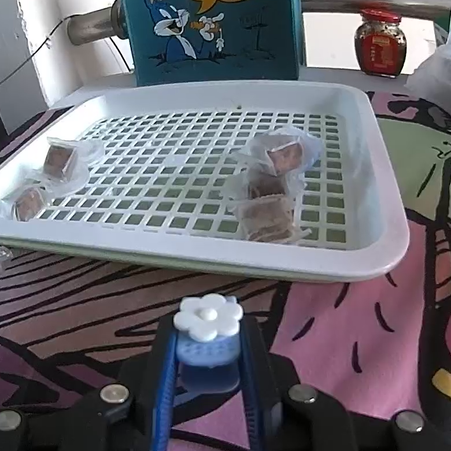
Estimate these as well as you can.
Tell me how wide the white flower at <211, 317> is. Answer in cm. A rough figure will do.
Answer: 2 centimetres
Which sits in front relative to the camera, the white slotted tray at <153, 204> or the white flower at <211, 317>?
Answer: The white flower
